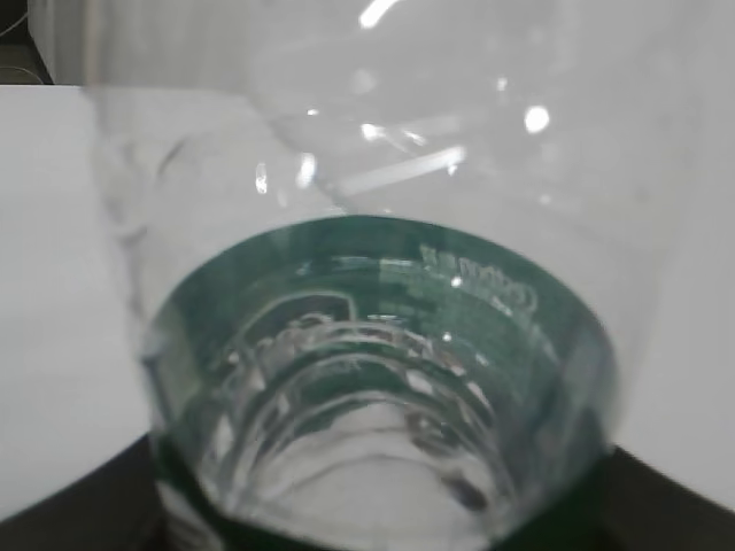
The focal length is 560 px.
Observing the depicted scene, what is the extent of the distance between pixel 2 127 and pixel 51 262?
136 mm

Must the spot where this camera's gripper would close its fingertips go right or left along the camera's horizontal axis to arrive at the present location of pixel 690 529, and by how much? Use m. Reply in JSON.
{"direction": "right", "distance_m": 0.036}

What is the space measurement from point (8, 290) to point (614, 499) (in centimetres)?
49.5

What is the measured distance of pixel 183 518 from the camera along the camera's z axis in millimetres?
71

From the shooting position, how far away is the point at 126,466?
0.077 m

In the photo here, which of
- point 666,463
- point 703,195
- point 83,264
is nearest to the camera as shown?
point 703,195

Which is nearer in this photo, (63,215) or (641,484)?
(641,484)

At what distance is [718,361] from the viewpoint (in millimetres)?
371

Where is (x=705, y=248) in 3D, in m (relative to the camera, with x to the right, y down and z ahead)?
(0.213, -0.004, 0.361)

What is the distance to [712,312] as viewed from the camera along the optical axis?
0.367 metres

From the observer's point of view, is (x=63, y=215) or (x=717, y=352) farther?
(x=63, y=215)

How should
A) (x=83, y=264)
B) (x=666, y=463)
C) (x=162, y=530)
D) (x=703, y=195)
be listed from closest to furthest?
(x=162, y=530)
(x=703, y=195)
(x=666, y=463)
(x=83, y=264)

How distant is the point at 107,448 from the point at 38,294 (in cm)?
15.5

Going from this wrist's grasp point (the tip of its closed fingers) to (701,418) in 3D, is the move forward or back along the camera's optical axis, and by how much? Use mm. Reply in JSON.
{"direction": "forward", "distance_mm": 267}

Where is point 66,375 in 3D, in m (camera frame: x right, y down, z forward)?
(-0.219, 0.087, 0.409)

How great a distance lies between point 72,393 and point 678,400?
425mm

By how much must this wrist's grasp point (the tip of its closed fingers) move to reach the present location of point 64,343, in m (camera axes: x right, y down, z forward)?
(-0.230, 0.042, 0.308)

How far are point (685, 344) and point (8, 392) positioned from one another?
0.461 meters

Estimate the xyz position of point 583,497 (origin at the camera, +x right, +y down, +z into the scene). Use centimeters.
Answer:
(2.7, 3.1, 7.3)

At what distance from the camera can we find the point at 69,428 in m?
0.379

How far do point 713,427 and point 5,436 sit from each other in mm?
465

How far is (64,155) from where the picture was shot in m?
0.537

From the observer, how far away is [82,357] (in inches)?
16.71

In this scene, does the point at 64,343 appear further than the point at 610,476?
Yes

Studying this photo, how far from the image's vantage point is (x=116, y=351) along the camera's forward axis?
1.438ft

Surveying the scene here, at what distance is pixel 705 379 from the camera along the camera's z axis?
0.380 meters

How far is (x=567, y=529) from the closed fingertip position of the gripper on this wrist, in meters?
0.056
